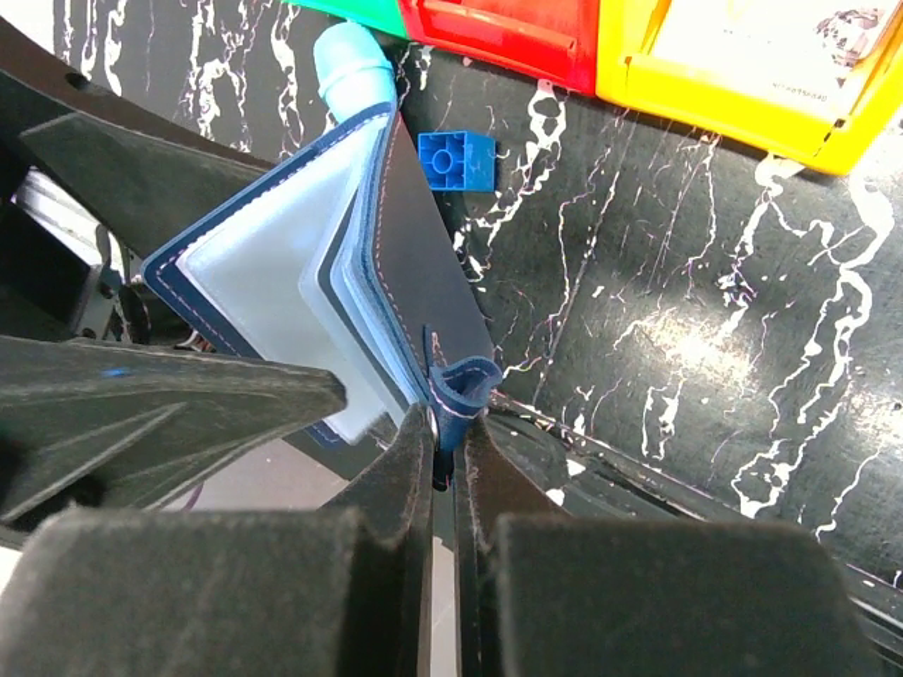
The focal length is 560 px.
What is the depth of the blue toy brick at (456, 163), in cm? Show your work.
Actual span ≈ 3.2 cm
Endpoints: (456, 131), (456, 189)
Apparent span = 189 − 131 = 58 px
Depth = focal length × actual span ÷ apparent span = 560 × 3.2 ÷ 58 = 30.9 cm
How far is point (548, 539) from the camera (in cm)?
3.3
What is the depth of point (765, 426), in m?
0.30
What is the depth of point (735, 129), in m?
0.25
